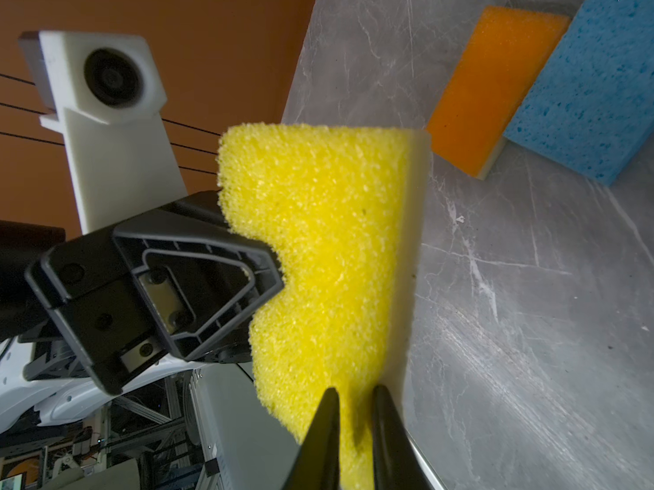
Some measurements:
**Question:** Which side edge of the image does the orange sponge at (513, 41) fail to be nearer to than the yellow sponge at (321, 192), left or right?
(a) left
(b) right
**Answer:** a

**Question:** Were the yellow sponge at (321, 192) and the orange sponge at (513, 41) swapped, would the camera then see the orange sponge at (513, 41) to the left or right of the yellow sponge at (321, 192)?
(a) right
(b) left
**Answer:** b

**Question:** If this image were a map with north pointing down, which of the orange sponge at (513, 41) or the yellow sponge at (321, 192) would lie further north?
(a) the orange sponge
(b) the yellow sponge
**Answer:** b

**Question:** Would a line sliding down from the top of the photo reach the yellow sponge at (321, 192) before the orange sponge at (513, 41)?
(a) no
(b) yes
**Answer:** a

